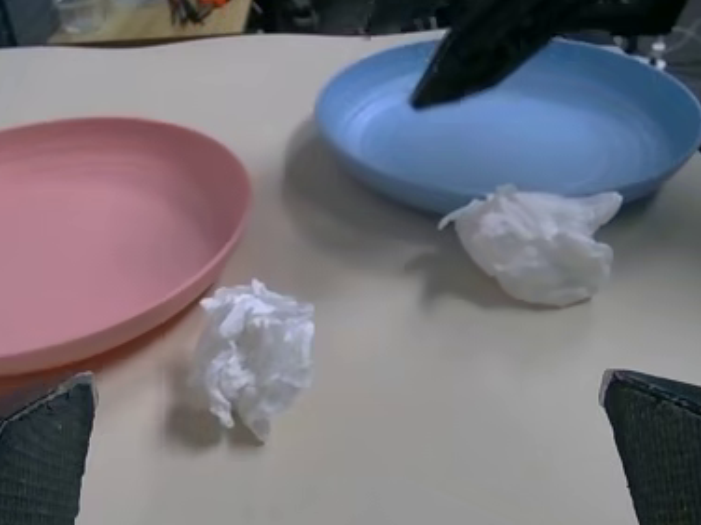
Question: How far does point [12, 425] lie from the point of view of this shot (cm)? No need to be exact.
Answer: 7

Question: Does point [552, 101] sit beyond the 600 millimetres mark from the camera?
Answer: No.

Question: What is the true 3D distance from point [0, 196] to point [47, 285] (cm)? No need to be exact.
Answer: 10

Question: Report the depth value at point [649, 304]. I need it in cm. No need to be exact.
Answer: 30

